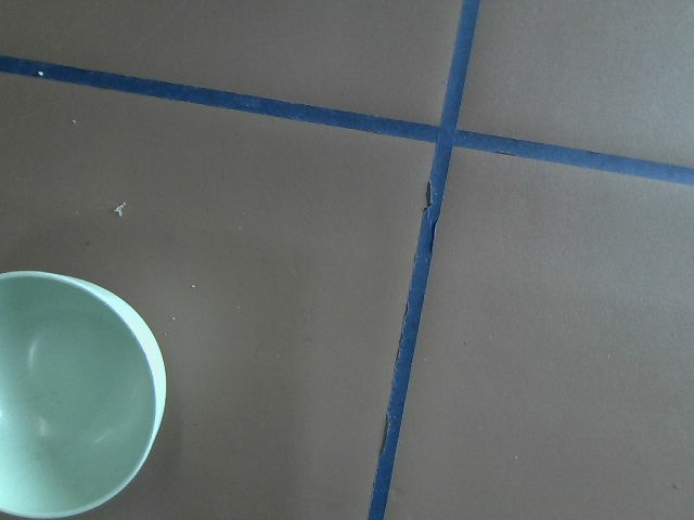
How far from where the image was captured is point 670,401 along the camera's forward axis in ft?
1.032

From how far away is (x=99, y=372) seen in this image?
1.017ft

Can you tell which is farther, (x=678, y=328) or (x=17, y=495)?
(x=678, y=328)

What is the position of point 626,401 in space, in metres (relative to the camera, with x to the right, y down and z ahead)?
(0.175, 0.090, 0.315)

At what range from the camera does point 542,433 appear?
1.043 ft

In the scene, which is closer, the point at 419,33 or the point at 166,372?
the point at 419,33

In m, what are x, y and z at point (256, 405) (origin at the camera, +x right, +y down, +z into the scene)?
(-0.059, 0.094, 0.321)

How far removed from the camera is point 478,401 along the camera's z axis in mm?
317

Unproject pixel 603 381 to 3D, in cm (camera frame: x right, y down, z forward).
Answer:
(16.0, 7.8, 31.4)

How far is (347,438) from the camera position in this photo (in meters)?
0.321

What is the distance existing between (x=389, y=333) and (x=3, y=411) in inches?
9.41

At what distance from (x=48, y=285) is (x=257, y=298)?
11.5 centimetres

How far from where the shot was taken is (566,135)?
30.2 centimetres

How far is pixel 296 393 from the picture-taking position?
12.59 inches

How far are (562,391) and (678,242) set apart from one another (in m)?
0.116

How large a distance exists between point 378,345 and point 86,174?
211 millimetres

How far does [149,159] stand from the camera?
1.015 feet

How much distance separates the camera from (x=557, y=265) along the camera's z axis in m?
0.309

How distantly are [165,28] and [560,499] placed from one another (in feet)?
1.261

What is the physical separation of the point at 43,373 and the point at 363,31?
0.938 ft

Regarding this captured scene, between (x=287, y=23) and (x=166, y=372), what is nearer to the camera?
(x=287, y=23)
